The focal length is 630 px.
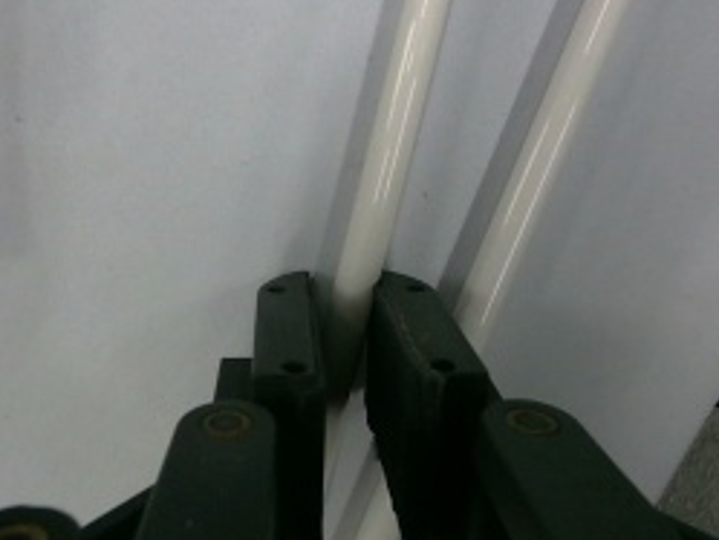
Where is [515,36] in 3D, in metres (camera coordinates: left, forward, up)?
(-0.023, 0.096, 0.034)

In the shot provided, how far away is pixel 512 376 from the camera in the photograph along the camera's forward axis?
0.376 feet

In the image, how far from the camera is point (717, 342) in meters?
0.12

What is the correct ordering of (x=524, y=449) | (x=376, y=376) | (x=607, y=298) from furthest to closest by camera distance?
(x=607, y=298), (x=376, y=376), (x=524, y=449)

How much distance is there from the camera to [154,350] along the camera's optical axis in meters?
0.10

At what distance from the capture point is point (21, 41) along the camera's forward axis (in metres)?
0.09

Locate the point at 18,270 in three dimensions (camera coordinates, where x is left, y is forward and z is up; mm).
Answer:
(56, 97, 0)

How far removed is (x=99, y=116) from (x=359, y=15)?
0.04 m

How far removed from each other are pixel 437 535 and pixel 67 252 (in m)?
0.07

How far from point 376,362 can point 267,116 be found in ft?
0.13

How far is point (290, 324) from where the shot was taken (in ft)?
0.26

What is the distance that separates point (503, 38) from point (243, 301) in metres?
0.06

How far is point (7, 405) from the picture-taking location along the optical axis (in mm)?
104

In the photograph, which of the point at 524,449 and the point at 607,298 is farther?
the point at 607,298

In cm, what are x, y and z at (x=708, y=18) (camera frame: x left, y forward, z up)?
(-5.1, 9.9, 3.7)

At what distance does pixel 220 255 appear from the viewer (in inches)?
3.95

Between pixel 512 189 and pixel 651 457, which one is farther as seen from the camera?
pixel 651 457

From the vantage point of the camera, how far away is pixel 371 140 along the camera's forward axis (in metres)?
0.10

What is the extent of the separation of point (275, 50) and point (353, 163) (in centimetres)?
2.0

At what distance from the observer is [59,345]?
0.333 ft

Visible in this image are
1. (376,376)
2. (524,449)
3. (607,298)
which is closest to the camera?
(524,449)

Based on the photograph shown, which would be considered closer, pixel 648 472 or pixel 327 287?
pixel 327 287

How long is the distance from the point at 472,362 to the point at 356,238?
0.094 feet
